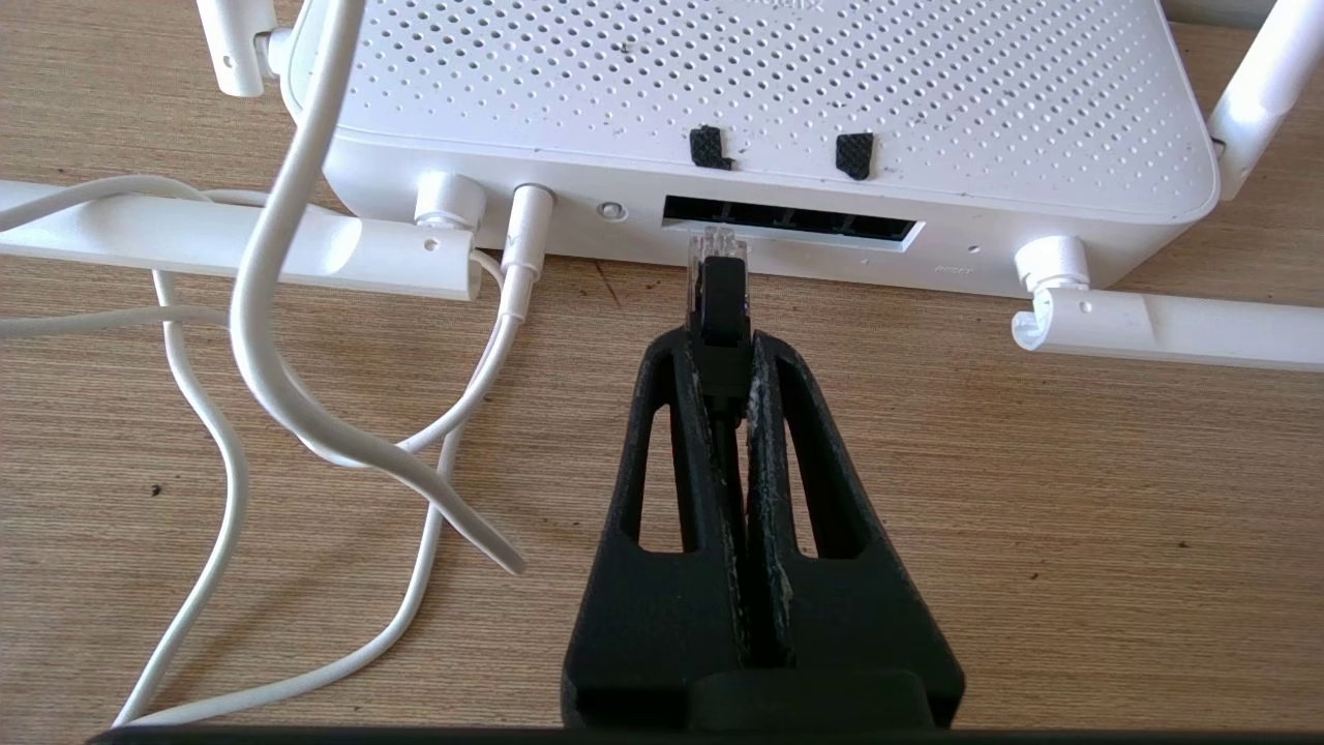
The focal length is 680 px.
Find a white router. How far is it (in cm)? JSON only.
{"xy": [954, 146], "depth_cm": 14.3}
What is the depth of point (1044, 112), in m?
0.148
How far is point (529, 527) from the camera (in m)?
0.141
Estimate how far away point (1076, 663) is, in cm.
13.7
